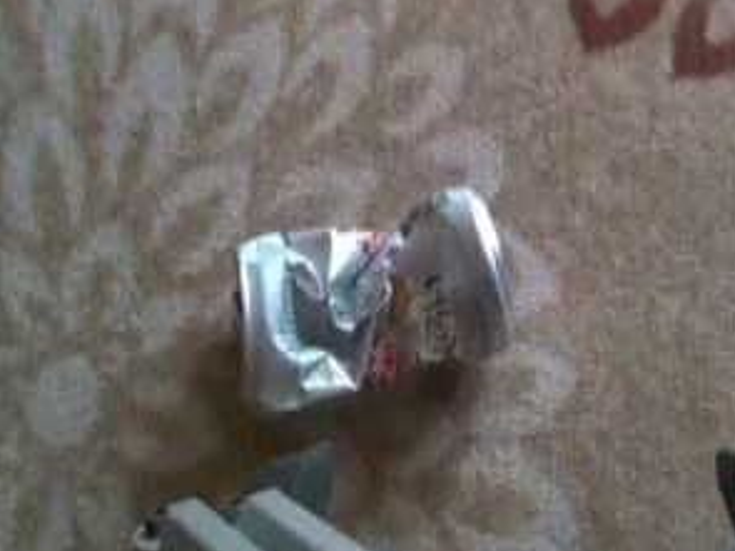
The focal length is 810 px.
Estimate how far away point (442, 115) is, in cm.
39.9
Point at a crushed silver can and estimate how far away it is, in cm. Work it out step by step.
Pixel: (372, 307)
Opposite edges: (240, 335), (501, 270)
Size in the image = sqrt((501 - 240)**2 + (335 - 270)**2) = 269 px
Actual size ~ 10.5 cm
Depth = focal length * actual size / size in the image = 810 * 10.5 / 269 = 31.6 cm
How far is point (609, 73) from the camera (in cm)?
42.1
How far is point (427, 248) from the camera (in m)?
0.337
